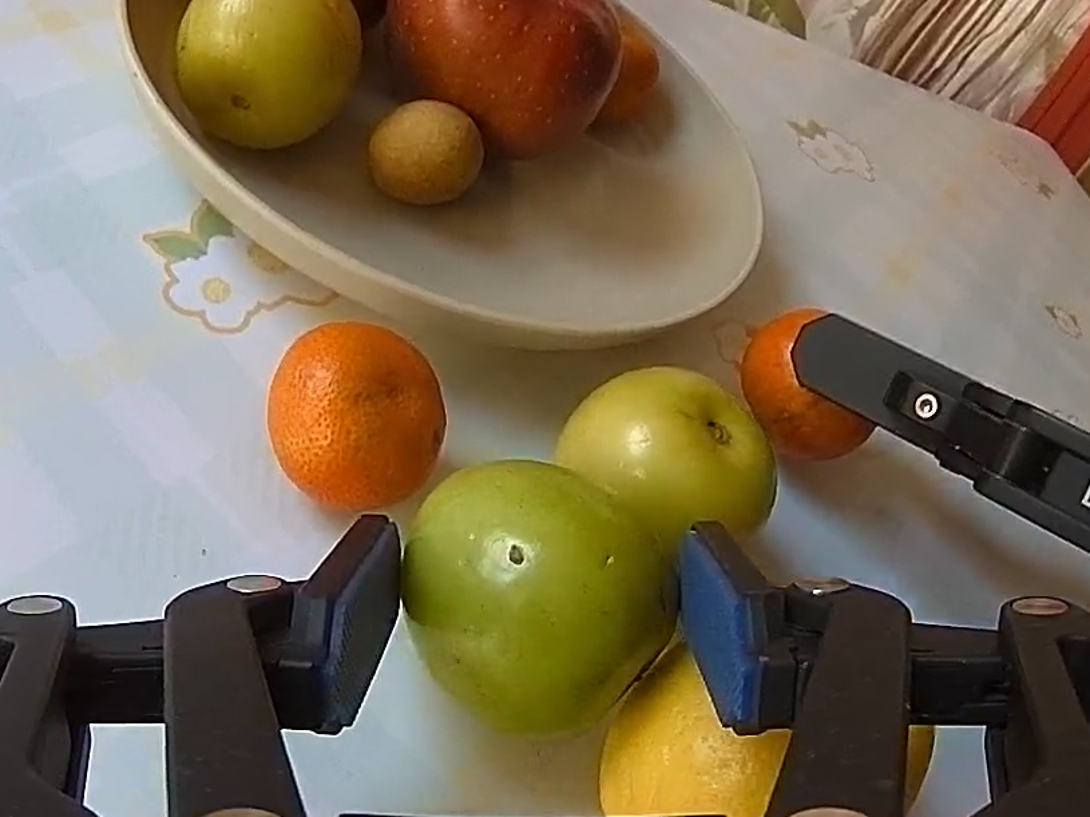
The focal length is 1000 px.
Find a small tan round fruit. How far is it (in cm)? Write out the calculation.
Location: (425, 150)
Endpoints: (369, 140), (481, 168)
Apparent size = √((481 − 369)² + (168 − 140)²) = 115 px
Real size ≈ 2.9 cm
Depth = focal length × real size ÷ apparent size = 1000 × 2.9 ÷ 115 = 25.2 cm
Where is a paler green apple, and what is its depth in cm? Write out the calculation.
Location: (668, 448)
Endpoints: (595, 389), (764, 522)
Apparent size = √((764 − 595)² + (522 − 389)²) = 215 px
Real size ≈ 4.3 cm
Depth = focal length × real size ÷ apparent size = 1000 × 4.3 ÷ 215 = 20.0 cm
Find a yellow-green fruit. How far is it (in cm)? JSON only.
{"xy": [269, 50], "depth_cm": 21.7}
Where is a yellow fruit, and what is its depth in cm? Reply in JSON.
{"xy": [688, 749], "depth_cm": 13.7}
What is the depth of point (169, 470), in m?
0.18
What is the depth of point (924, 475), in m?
0.29
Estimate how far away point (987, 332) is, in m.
0.37
